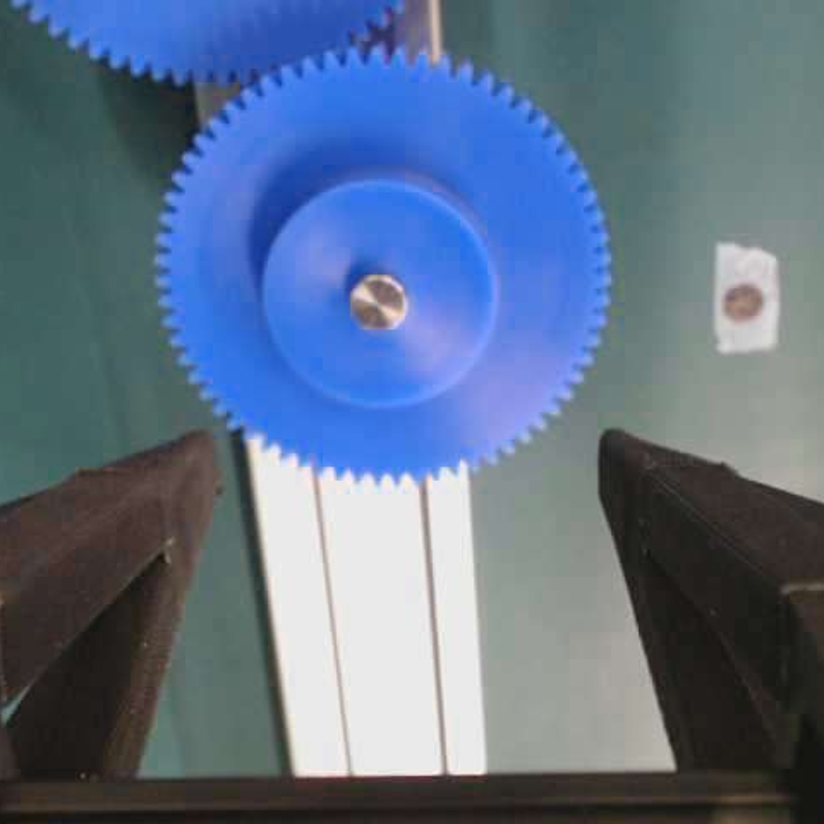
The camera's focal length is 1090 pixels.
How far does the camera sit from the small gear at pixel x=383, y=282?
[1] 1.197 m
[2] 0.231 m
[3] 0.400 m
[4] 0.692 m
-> 2
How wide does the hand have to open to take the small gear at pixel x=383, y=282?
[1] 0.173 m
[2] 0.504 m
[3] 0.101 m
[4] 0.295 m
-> 3
